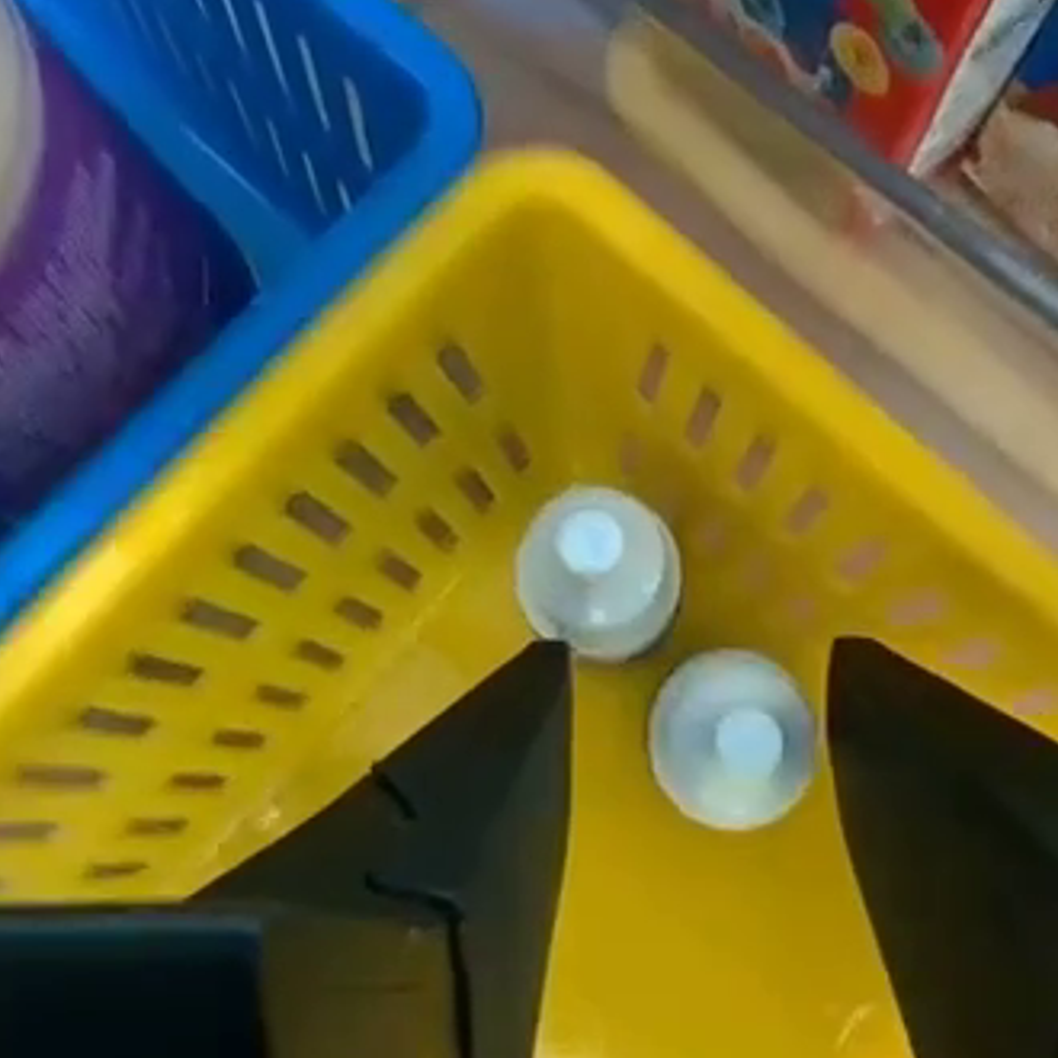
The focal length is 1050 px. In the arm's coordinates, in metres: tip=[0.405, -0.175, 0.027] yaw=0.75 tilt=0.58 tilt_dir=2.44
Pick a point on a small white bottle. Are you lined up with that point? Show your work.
Small white bottle: at (732, 719)
Where the gripper would land: (726, 694)
Gap right in the picture ~ 0.000 m
Gap up in the picture ~ -0.003 m
Picture right, in the arm's axes = (cos(yaw), sin(yaw)) = (cos(0.75), sin(0.75)) = (0.732, 0.682)
Picture up, in the arm's axes = (-sin(yaw), cos(yaw)) = (-0.682, 0.732)
Move = gap right * picture right + gap up * picture up = 0.000 * (0.732, 0.682) + (-0.003) * (-0.682, 0.732) = (0.002, -0.002) m
New position = tip + move = (0.405, -0.175) + (0.002, -0.002) = (0.407, -0.177) m
Length of the move = sqrt(0.002**2 + (-0.002)**2) = 0.003 m
Lined up (within 0.02 m)? 0.003 < 0.02, so yes
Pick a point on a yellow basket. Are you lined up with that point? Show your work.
Yellow basket: at (697, 415)
Where the gripper would land: (726, 694)
Gap right in the picture ~ -0.002 m
Gap up in the picture ~ 0.027 m
Picture right, in the arm's axes = (cos(yaw), sin(yaw)) = (cos(0.75), sin(0.75)) = (0.732, 0.682)
Picture up, in the arm's axes = (-sin(yaw), cos(yaw)) = (-0.682, 0.732)
Move = gap right * picture right + gap up * picture up = -0.002 * (0.732, 0.682) + 0.027 * (-0.682, 0.732) = (-0.020, 0.018) m
New position = tip + move = (0.405, -0.175) + (-0.020, 0.018) = (0.385, -0.157) m
Length of the move = sqrt((-0.020)**2 + 0.018**2) = 0.027 m
Lined up (within 0.02 m)? 0.027 >= 0.02, so no
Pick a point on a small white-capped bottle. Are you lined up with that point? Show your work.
Small white-capped bottle: at (597, 559)
Where the gripper would land: (726, 694)
Gap right in the picture ~ -0.012 m
Gap up in the picture ~ 0.013 m
Picture right, in the arm's axes = (cos(yaw), sin(yaw)) = (cos(0.75), sin(0.75)) = (0.732, 0.682)
Picture up, in the arm's axes = (-sin(yaw), cos(yaw)) = (-0.682, 0.732)
Move = gap right * picture right + gap up * picture up = -0.012 * (0.732, 0.682) + 0.013 * (-0.682, 0.732) = (-0.018, 0.001) m
New position = tip + move = (0.405, -0.175) + (-0.018, 0.001) = (0.387, -0.174) m
Length of the move = sqrt((-0.018)**2 + 0.001**2) = 0.018 m
Lined up (within 0.02 m)? 0.018 < 0.02, so yes
